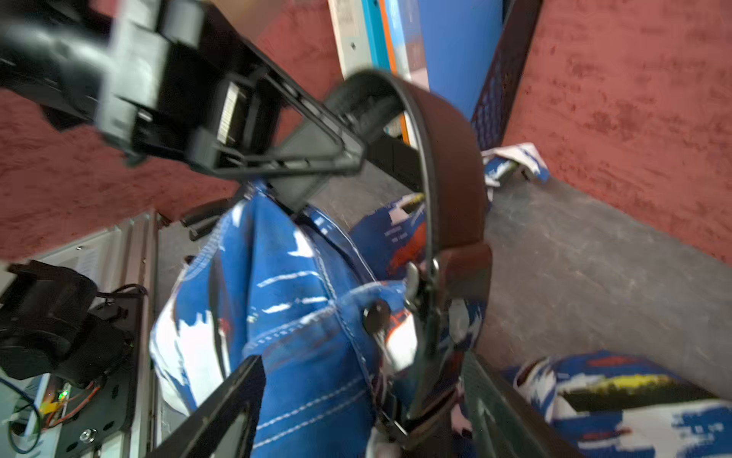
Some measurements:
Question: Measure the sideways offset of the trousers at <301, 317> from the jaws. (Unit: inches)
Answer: That's 1.2 in to the left.

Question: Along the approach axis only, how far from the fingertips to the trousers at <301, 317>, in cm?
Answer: Roughly 2.9 cm ahead of the tips.

